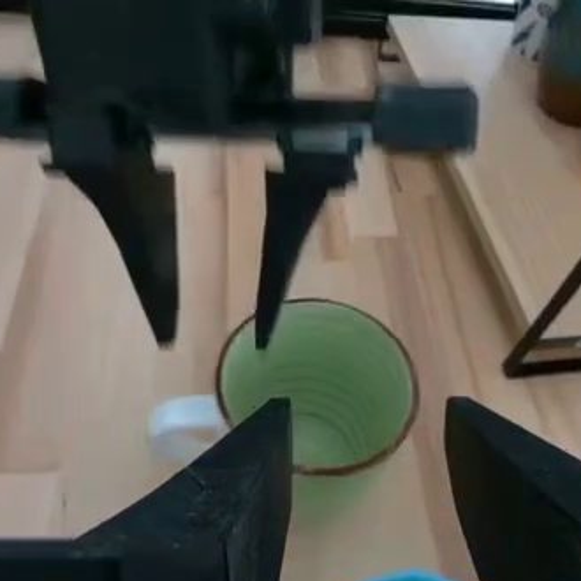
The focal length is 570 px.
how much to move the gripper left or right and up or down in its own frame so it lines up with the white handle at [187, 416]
Move 72mm left and 78mm down.
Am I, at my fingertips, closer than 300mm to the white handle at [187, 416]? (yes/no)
Yes.
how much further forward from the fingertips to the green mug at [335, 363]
Approx. 168mm.
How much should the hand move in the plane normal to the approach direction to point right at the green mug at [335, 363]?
The gripper should go 3mm left and 66mm down.
